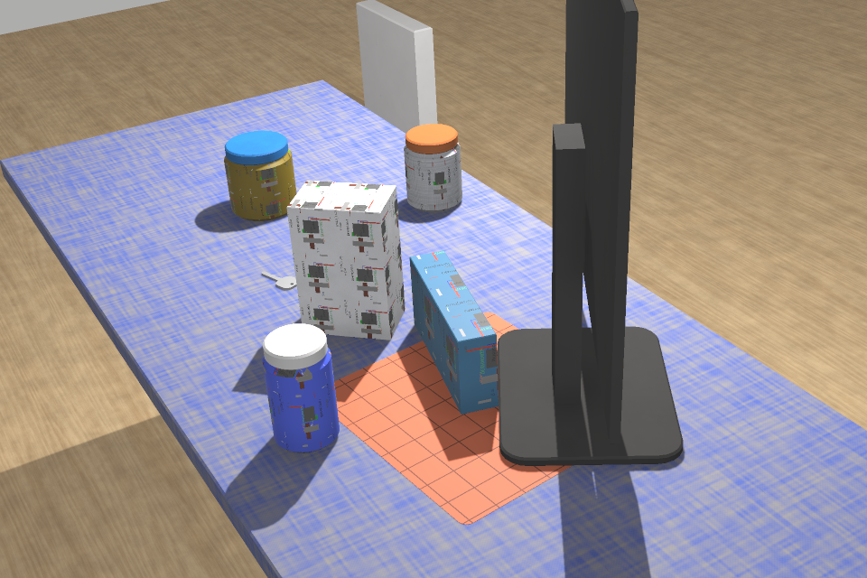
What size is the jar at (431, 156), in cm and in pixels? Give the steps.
Real span: about 11.4 cm
Endpoints: (430, 124), (435, 211)
Span in pixels = sqrt((435 - 430)^2 + (211 - 124)^2) = 87 px
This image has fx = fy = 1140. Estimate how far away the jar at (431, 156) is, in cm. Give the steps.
Depth = focal length * real span / span in pixels = 1140 * 11.4 / 87 = 149.4 cm
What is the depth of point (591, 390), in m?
1.126
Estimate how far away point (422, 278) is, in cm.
118.1
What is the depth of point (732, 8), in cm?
488.1
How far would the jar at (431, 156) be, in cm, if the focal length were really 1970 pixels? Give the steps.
Depth = focal length * real span / span in pixels = 1970 * 11.4 / 87 = 258.1 cm
